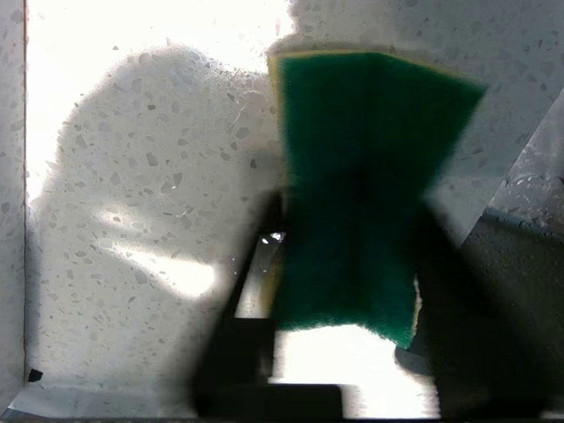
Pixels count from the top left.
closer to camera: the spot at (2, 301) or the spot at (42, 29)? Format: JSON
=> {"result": "spot at (42, 29)"}
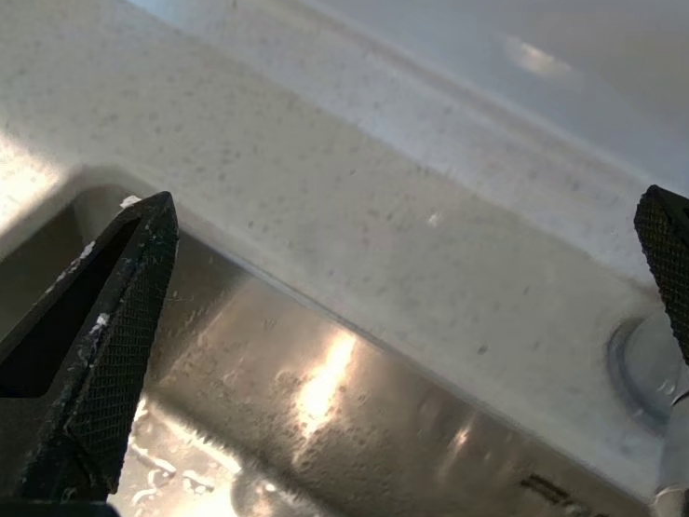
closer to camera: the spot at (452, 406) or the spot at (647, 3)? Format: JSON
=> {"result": "spot at (647, 3)"}
